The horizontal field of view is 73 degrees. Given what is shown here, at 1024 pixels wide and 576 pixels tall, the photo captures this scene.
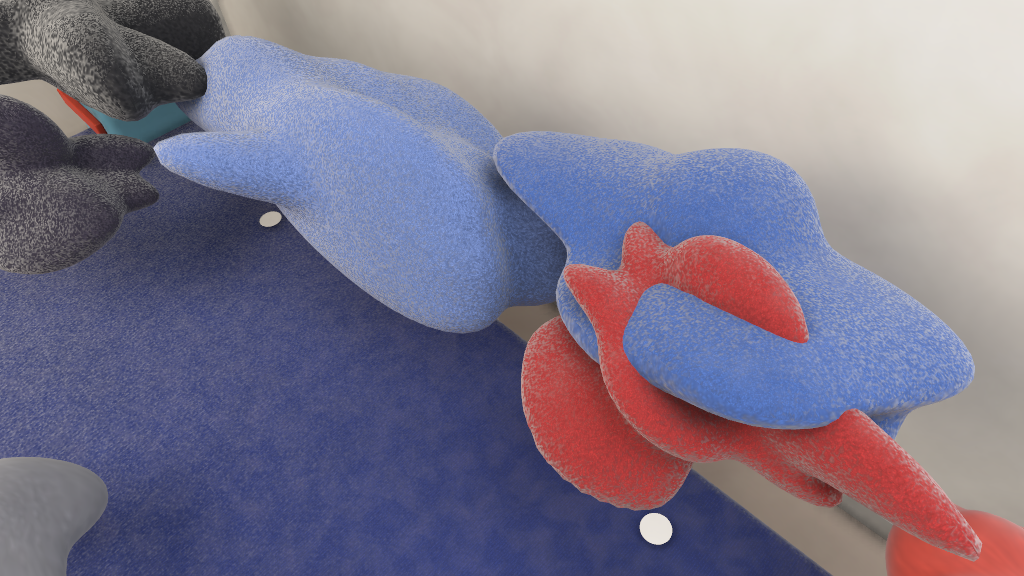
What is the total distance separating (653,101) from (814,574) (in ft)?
3.099

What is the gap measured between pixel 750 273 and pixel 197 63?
1231 millimetres

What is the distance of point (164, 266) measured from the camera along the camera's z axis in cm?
169.4

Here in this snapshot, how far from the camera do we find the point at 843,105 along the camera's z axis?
3.778 feet

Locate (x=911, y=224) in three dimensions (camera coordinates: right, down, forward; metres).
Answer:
(0.689, -0.109, 1.188)

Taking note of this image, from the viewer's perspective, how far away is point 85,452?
4.498 feet

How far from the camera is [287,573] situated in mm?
1196

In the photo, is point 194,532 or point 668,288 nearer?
point 668,288

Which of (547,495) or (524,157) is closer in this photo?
(524,157)

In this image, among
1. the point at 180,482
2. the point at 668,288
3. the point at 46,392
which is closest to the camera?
the point at 668,288

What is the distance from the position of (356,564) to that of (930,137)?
1.177 metres

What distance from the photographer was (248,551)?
1.225 metres

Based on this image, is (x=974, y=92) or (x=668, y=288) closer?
(x=668, y=288)

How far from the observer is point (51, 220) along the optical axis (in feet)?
4.445

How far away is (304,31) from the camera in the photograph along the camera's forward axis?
2460 millimetres

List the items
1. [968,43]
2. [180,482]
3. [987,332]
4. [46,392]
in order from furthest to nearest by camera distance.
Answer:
[46,392] → [180,482] → [987,332] → [968,43]

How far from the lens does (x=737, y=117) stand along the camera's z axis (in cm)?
132.1

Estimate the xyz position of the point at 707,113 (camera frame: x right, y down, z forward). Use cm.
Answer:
(38.8, -34.6, 136.8)

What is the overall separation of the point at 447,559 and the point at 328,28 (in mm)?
1818

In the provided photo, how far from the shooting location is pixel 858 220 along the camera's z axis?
1.260 m

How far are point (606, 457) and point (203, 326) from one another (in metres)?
1.074

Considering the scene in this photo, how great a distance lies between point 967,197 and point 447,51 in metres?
1.305

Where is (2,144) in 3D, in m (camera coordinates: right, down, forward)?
(-0.989, -0.278, 1.337)
